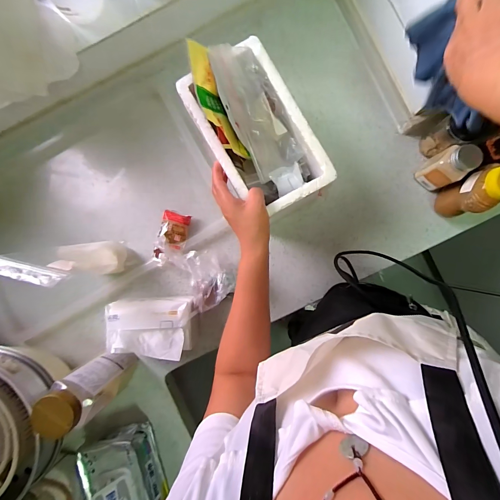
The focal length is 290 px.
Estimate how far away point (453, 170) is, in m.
0.49
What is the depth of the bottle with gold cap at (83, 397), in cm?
49.7
